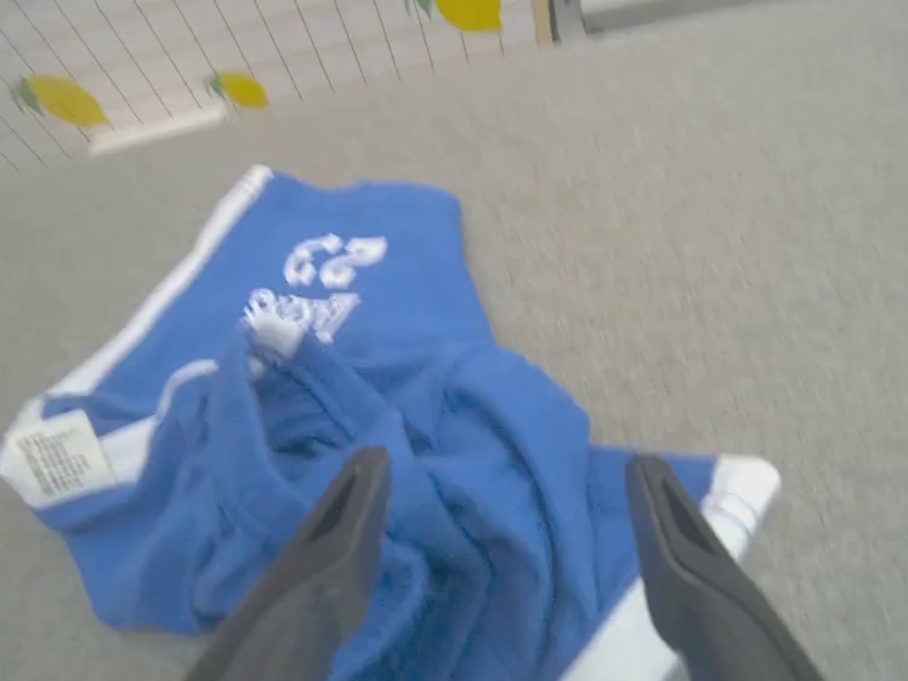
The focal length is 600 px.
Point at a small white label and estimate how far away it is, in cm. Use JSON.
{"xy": [61, 465], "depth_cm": 20.1}
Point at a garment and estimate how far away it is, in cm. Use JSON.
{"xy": [304, 350], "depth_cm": 18.5}
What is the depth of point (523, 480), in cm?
15.3
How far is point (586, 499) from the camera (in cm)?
16.1
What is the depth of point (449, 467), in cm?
15.0
